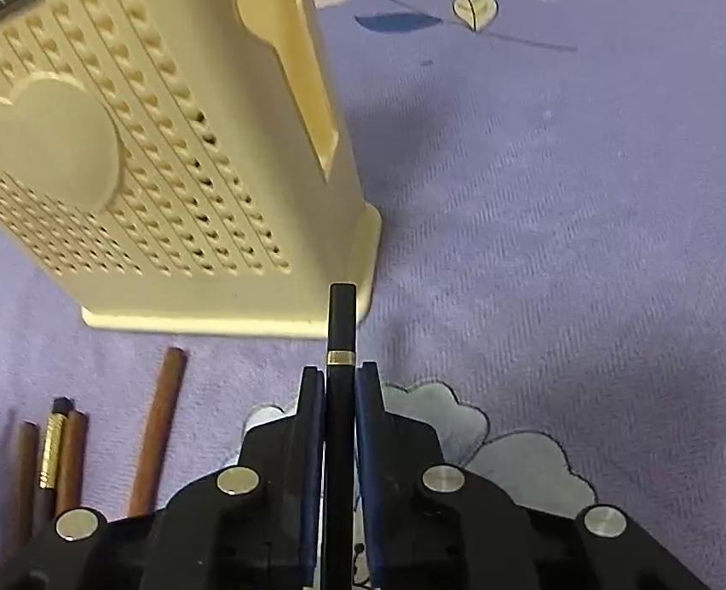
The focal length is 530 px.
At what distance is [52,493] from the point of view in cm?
16.1

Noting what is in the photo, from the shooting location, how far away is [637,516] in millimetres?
120

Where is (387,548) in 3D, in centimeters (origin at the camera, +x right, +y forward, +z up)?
(0.3, 6.4, -3.4)

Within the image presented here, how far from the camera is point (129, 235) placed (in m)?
0.151

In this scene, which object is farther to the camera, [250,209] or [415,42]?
[415,42]

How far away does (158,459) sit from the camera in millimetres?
165

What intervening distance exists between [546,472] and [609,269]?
74 mm

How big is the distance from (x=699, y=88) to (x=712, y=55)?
1.46 inches

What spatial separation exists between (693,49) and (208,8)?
258mm

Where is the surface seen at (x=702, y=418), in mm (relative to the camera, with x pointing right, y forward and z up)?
(99, 127, -38)

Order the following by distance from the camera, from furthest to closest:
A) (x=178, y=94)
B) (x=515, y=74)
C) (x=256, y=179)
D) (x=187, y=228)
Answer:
(x=515, y=74)
(x=187, y=228)
(x=256, y=179)
(x=178, y=94)

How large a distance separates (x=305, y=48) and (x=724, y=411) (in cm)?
16.0

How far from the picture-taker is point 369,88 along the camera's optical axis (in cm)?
26.5

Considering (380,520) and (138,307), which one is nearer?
(380,520)

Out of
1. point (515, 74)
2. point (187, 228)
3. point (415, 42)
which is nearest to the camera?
point (187, 228)

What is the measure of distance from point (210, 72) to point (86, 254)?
0.103 metres

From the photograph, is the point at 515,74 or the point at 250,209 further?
the point at 515,74

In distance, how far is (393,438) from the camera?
87 mm

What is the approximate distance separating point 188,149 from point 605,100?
0.629ft

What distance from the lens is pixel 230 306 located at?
18.0 centimetres

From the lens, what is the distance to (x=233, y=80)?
0.101m

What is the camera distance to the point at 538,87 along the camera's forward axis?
23.2 centimetres

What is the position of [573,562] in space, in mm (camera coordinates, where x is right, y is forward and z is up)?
(29, 61, -37)
